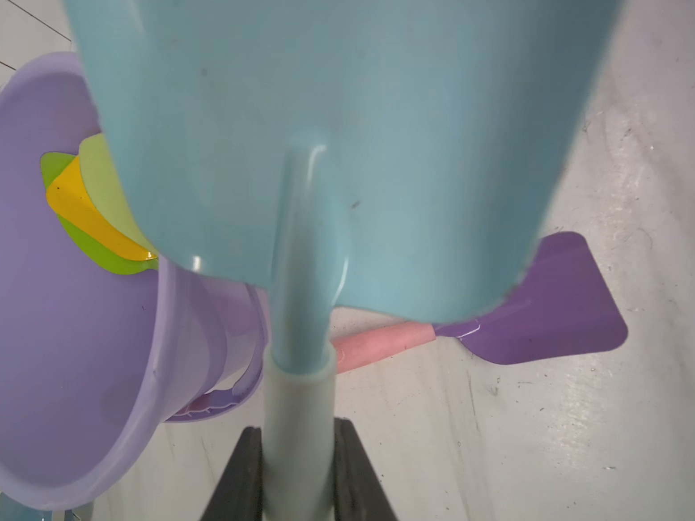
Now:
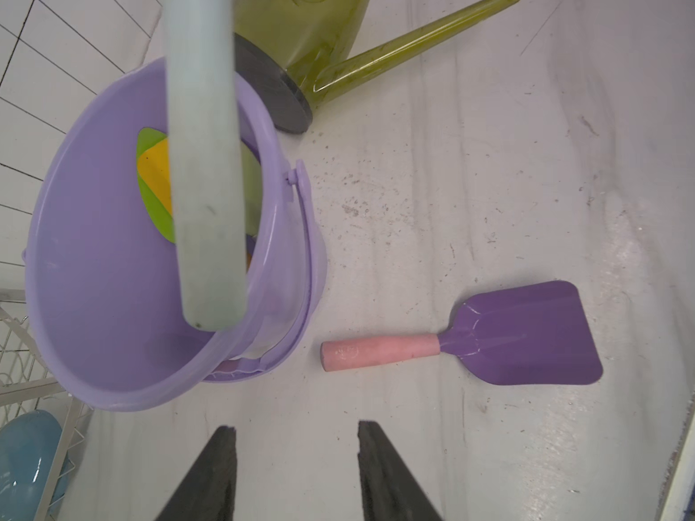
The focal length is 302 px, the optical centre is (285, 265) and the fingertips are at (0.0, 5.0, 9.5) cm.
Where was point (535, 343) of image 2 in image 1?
[543, 309]
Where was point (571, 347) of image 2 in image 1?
[587, 308]
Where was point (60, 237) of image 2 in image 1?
out of view
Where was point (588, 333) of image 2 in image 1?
[604, 285]
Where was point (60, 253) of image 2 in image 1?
out of view
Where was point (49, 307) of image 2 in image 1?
out of view
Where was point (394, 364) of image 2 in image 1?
[387, 359]
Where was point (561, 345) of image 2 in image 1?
[575, 308]
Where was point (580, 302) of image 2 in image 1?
[590, 252]
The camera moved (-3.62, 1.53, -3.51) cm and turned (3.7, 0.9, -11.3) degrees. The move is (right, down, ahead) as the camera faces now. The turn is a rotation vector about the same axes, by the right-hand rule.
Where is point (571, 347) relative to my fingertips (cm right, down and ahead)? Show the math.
Match in image 1: (587, 308)
Lens distortion: small, but non-square pixels can throw off triangulation
Estimated depth ≈ 21.8 cm
Right of the camera ≈ 20.6 cm
Down from the camera ≈ 5.5 cm
Offset = (right, down, depth) − fingertips = (20.6, 5.5, 21.8) − (0.0, 5.0, 9.5) = (20.6, 0.5, 12.3) cm
Would the fingertips close on that exact spot? no
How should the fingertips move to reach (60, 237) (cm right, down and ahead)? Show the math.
Match in image 1: out of view, so can't triangulate
Estimated depth ≈ 21.9 cm
Right of the camera ≈ -16.4 cm
Down from the camera ≈ -1.9 cm
Offset = (right, down, depth) − fingertips = (-16.4, -1.9, 21.9) − (0.0, 5.0, 9.5) = (-16.4, -6.9, 12.4) cm
Would the fingertips close on that exact spot? no
